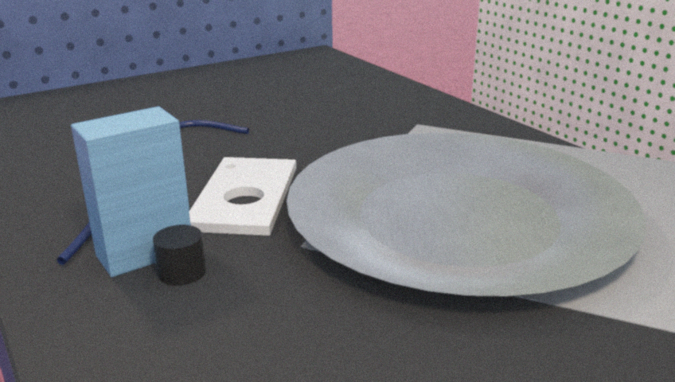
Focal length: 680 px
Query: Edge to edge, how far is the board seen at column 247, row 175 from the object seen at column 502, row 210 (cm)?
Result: 1.5
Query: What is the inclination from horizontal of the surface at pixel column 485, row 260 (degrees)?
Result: 0
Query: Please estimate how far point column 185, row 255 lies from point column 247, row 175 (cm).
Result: 15.1
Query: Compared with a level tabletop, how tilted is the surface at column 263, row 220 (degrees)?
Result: 1
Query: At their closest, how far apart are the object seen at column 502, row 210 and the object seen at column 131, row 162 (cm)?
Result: 6.8
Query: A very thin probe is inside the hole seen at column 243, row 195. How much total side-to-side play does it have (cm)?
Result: 3.2
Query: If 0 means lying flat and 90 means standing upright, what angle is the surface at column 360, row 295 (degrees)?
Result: 0
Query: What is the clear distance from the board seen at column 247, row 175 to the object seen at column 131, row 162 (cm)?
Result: 0.5
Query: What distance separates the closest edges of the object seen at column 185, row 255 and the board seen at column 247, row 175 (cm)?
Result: 3.9
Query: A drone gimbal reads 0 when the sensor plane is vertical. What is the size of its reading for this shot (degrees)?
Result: 26
